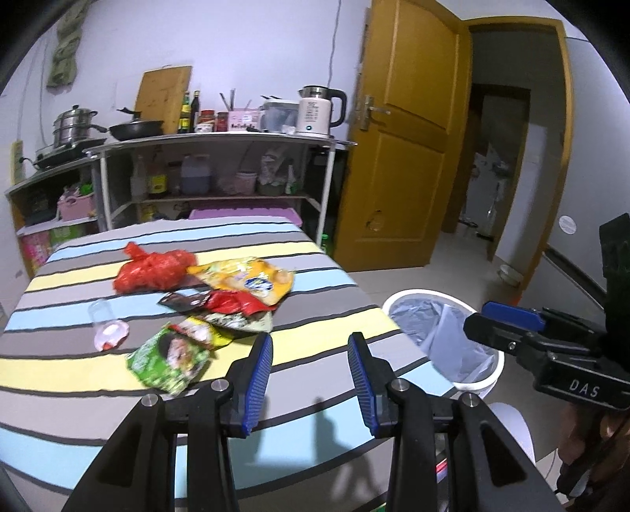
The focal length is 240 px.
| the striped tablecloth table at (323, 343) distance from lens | 24.9 centimeters |
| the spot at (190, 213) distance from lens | 106.7 centimeters |
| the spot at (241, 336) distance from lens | 23.8 centimeters |
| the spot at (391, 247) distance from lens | 143.8 centimeters |
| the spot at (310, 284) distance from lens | 33.9 centimeters |
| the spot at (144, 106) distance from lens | 81.4 centimeters |
